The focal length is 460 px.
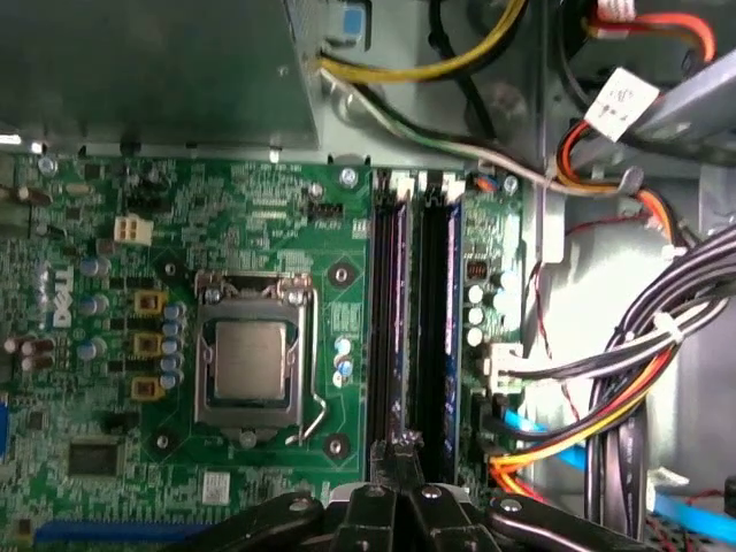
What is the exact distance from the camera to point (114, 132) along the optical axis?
19.6 cm

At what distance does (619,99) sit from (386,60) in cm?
11.8

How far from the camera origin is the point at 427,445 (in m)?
0.19

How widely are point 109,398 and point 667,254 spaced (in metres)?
0.23

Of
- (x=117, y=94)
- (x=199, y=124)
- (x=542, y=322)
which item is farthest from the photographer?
(x=542, y=322)

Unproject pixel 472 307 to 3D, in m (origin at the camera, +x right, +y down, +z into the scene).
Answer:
(0.045, 0.011, 0.195)

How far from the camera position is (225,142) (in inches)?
8.08

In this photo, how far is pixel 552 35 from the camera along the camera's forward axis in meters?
0.21

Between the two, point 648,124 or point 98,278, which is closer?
point 648,124

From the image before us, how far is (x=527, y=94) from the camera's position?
0.22 m

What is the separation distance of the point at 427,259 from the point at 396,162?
51 millimetres

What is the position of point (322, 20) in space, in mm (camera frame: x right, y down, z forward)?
(-19, -116, 200)

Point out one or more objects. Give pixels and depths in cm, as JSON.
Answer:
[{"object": "green motherboard", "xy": [266, 220], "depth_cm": 20.2}, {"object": "processor socket", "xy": [251, 366], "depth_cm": 19.4}]

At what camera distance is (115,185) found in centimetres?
20.0

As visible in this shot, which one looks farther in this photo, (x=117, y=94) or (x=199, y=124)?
(x=199, y=124)

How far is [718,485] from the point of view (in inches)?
8.76

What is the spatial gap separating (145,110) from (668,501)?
0.25 meters

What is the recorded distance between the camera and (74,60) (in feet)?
0.44
